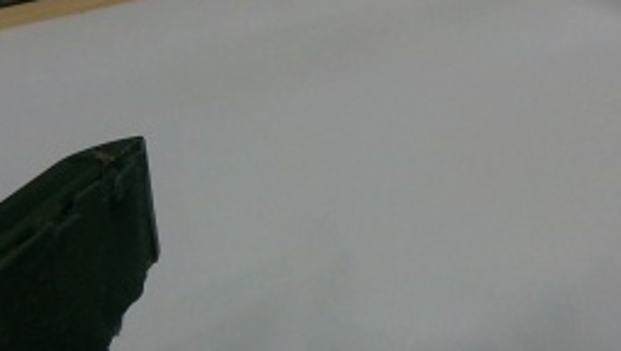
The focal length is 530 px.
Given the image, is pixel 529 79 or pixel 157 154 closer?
pixel 157 154

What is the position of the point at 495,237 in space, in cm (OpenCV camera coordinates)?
(7.5, 2.5, 20.9)

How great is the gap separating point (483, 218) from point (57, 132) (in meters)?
0.214

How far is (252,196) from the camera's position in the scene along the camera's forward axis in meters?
0.237

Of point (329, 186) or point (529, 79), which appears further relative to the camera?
point (529, 79)

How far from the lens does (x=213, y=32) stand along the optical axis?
35.7 centimetres

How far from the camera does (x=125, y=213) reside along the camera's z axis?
8.5 cm

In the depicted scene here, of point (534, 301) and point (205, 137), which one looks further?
point (205, 137)

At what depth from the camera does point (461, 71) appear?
304 mm

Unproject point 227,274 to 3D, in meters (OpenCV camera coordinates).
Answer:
(-0.031, 0.037, 0.206)

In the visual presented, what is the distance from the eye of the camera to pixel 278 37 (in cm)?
34.8

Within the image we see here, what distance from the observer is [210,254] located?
21.3cm

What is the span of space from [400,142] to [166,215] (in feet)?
0.371

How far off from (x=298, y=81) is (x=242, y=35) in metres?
0.072

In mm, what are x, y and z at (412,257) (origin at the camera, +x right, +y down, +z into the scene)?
(40, 32, 206)

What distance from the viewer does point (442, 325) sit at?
18.2 centimetres

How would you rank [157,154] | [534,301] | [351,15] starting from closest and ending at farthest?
[534,301] → [157,154] → [351,15]

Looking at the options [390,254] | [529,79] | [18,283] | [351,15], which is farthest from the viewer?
[351,15]

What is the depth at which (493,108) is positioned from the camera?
0.276m

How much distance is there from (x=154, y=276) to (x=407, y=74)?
18.1 cm

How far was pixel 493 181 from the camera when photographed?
9.18 inches

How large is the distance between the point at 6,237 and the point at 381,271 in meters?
0.152

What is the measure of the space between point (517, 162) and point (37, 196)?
0.215 metres
